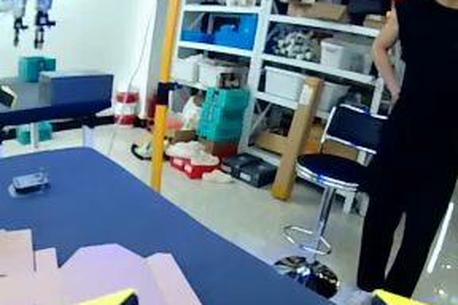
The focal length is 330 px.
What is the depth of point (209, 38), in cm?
329.5
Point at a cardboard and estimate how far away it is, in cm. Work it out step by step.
Pixel: (309, 100)
Edge pixels: (279, 197), (316, 77)
Span in the image = sqrt((316 - 279)^2 + (197 - 77)^2) = 126 px
Actual span ≈ 96.2 cm
Depth = focal length * actual span / span in the image = 330 * 96.2 / 126 = 252.0 cm
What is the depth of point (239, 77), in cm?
302.0
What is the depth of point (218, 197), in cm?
241.9
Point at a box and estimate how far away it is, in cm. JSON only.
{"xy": [322, 10], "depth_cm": 232.1}
